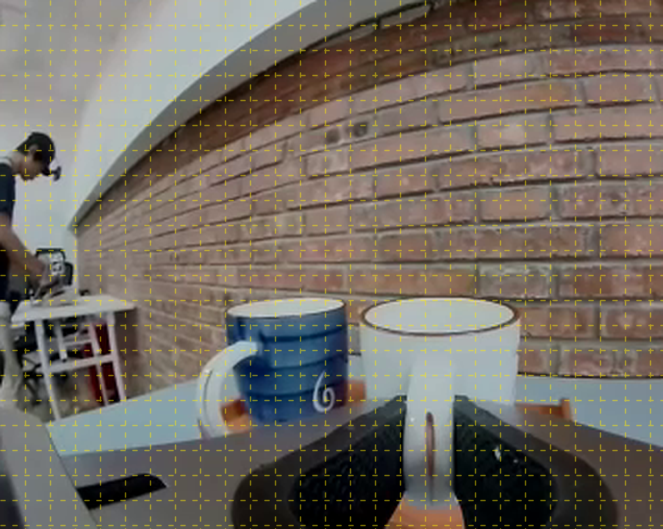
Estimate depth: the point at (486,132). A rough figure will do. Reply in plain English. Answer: It's 375 mm away.
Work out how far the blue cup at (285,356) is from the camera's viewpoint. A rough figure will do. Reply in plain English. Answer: The depth is 157 mm.
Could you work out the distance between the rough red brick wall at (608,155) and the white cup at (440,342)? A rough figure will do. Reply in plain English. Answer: approx 405 mm
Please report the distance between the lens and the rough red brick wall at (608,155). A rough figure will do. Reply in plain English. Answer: Around 260 mm.
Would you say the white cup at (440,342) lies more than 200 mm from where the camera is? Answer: no
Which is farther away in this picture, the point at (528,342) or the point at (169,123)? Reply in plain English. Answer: The point at (169,123) is farther.
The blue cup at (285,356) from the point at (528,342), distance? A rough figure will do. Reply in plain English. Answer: roughly 362 mm
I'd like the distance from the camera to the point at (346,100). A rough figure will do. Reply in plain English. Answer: The camera is 551 mm from the point at (346,100).
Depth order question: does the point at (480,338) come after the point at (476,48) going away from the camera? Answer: no
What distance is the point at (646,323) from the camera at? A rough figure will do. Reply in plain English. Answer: About 231 mm.
